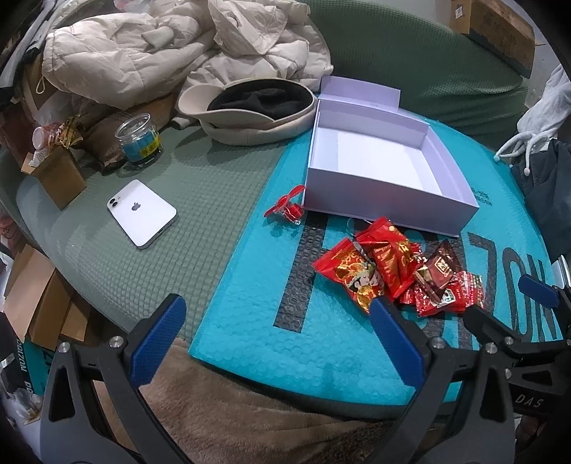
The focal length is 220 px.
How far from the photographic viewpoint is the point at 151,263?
22.0 centimetres

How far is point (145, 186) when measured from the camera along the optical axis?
29.1 centimetres

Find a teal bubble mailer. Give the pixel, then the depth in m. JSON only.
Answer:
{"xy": [249, 328], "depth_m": 0.176}

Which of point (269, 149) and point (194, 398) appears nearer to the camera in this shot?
point (194, 398)

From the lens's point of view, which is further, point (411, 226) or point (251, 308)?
point (411, 226)

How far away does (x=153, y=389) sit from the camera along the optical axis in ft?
0.403

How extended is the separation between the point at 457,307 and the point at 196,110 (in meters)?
0.453

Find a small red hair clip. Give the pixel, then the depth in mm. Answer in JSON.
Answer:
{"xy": [287, 209], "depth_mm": 230}

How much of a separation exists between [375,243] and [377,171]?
162 millimetres

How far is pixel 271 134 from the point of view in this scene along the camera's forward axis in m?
0.325

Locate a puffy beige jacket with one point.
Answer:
(160,46)

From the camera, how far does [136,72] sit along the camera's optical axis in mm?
272

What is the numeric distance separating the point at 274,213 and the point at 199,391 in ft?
0.665

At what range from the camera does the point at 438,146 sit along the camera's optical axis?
28.2 cm

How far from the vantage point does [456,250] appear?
21.5 centimetres

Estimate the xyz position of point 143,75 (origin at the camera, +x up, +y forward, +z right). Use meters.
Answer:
(0.296, 0.283, -0.258)

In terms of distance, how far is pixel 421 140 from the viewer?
1.099 feet

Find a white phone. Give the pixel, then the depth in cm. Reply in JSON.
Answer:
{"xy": [141, 213], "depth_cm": 25.6}

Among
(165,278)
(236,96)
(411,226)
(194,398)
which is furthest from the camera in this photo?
(236,96)

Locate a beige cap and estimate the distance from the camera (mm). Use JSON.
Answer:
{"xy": [249, 115], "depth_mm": 291}

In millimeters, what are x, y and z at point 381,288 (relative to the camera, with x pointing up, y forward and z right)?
(-55, 183, 95)

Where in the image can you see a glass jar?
[139, 142]

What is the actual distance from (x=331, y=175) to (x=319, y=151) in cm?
13.3
